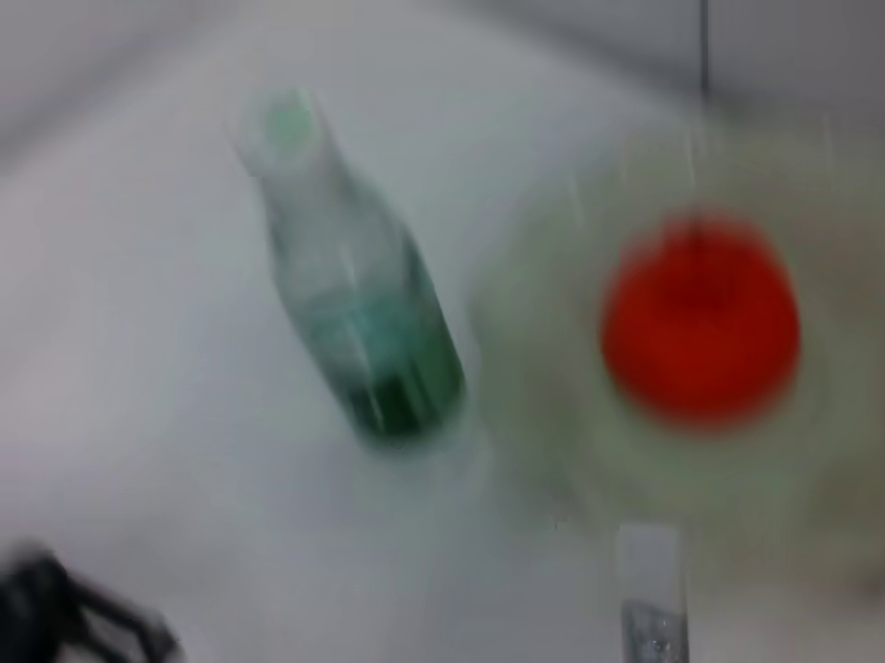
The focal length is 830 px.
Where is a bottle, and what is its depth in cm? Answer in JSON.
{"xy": [354, 289], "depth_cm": 31.9}
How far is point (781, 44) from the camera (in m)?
0.454
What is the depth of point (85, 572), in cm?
41.1
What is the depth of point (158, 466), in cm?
44.0
